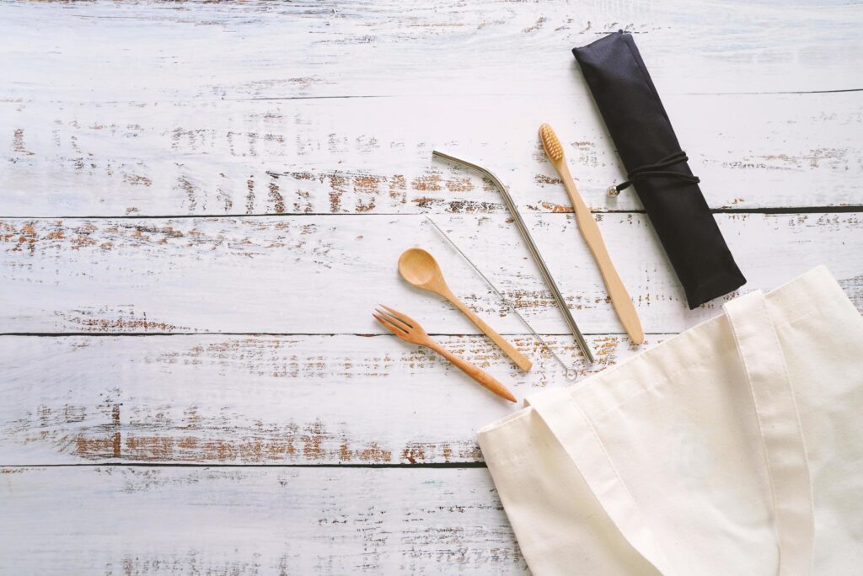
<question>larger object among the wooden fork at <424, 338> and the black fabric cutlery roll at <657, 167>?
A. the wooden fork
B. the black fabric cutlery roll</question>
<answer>B</answer>
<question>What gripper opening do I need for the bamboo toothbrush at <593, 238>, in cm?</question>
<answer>1.4 centimeters.</answer>
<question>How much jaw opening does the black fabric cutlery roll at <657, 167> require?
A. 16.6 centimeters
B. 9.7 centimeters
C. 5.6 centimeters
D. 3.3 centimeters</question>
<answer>C</answer>
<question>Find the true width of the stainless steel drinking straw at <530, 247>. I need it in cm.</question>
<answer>0.6 centimeters.</answer>
